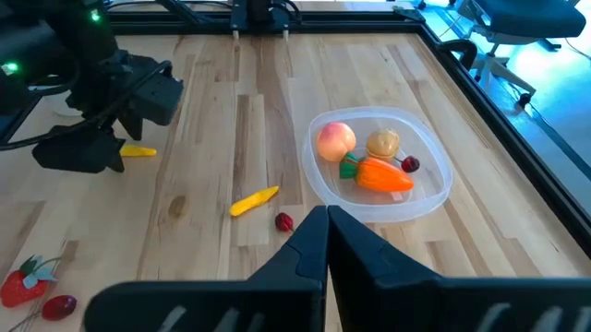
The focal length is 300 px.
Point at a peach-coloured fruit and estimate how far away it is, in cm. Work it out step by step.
Pixel: (335, 139)
Endpoints: (321, 155), (349, 127)
Apparent size = sqrt((349 - 321)^2 + (155 - 127)^2) = 40 px
Real size ≈ 5.4 cm
Distance = focal length * real size / apparent size = 300 * 5.4 / 40 = 40.5 cm
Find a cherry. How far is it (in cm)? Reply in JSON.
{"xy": [60, 305], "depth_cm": 26.9}
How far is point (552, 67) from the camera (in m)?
2.67
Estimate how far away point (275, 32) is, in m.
0.64
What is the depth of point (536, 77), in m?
2.55
